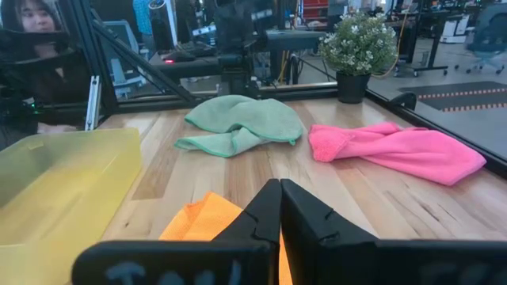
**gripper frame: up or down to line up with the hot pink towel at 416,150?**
down

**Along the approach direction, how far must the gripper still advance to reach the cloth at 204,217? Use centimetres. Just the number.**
16

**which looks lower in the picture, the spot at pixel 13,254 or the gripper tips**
the spot at pixel 13,254

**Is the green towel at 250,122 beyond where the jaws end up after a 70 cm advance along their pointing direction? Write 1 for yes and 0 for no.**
0

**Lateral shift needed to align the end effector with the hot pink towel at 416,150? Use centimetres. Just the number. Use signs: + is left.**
-25

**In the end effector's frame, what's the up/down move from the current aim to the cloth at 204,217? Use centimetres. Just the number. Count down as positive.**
13

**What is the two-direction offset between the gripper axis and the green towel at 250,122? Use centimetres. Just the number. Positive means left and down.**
2, 9

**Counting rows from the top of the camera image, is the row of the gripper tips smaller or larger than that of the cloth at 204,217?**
smaller

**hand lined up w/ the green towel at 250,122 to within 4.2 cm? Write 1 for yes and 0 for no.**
0

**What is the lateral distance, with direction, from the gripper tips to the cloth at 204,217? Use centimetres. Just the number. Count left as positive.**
7

